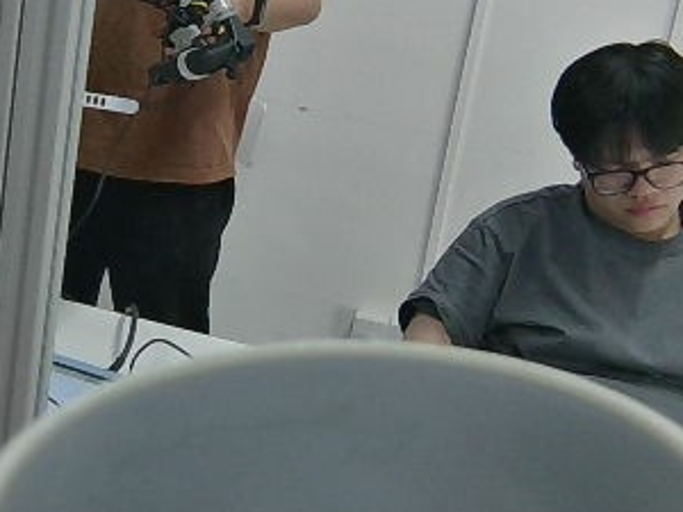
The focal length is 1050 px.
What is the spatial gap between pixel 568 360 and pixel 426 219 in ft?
3.47

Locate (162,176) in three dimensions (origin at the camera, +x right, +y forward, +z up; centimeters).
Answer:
(-28.7, 166.9, 12.7)

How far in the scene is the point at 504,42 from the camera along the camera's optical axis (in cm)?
240.4

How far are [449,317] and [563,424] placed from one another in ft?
4.76

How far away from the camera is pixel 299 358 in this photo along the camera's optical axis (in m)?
0.14

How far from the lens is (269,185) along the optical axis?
2581 millimetres

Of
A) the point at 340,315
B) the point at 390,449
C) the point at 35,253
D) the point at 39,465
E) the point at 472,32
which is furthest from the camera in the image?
the point at 340,315

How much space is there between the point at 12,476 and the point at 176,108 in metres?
1.56

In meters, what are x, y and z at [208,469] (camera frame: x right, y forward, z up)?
(-0.018, 0.143, -0.029)

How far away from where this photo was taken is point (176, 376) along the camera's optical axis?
5.42 inches

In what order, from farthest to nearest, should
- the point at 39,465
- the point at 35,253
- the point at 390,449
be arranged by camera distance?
the point at 35,253
the point at 390,449
the point at 39,465

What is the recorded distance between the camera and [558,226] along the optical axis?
159.3cm

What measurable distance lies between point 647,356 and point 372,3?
1210 mm

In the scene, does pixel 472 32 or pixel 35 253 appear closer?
pixel 35 253

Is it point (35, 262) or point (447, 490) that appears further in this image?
point (35, 262)

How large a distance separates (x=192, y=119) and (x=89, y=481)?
5.136 feet

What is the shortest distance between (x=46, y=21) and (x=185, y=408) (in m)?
0.47

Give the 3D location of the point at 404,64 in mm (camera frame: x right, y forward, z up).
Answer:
(146, 2452, 447)

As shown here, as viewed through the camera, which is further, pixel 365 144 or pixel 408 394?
pixel 365 144

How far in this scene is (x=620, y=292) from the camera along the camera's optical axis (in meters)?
1.56

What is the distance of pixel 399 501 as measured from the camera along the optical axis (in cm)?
14.8

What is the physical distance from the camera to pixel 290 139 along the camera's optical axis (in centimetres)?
254.4

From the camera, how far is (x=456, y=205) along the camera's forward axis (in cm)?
252.1
